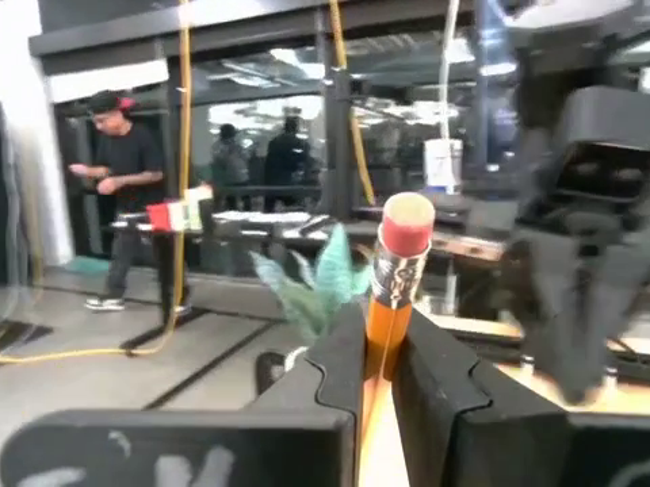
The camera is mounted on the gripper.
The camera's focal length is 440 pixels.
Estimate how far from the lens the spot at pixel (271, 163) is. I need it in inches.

Approx. 143.6 inches

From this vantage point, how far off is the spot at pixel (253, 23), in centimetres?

Approx. 332.1 centimetres

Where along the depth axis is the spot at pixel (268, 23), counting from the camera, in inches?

Approx. 129.3 inches

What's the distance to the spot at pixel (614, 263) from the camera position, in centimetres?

Approx. 22.1 centimetres

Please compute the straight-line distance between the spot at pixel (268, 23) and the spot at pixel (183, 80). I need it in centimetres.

Approx. 90.5 centimetres

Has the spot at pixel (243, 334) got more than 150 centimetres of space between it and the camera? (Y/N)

Y

